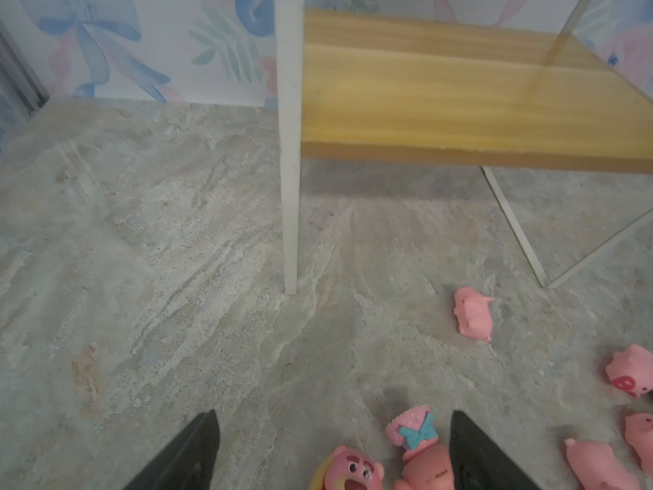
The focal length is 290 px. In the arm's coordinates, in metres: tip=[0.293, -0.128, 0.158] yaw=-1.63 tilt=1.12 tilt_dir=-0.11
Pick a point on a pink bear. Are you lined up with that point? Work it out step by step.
Pink bear: at (346, 484)
Spot straight below the gripper: (312, 461)
Gap right in the picture ≈ 0.021 m
Gap up in the picture ≈ -0.014 m
Picture right, in the arm's axes = (cos(yaw), sin(yaw)) = (cos(-1.63), sin(-1.63)) = (-0.059, -0.998)
Picture up, in the arm's axes = (-sin(yaw), cos(yaw)) = (0.998, -0.059)
Move = gap right × picture right + gap up × picture up = 0.021 × (-0.059, -0.998) + (-0.014) × (0.998, -0.059) = (-0.015, -0.020) m
New position = tip + move = (0.293, -0.128) + (-0.015, -0.020) = (0.278, -0.148) m
Distance to move = √((-0.015)² + (-0.020)²) = 0.025 m
Lined up (within 0.02 m)? 0.025 ≥ 0.02, so no
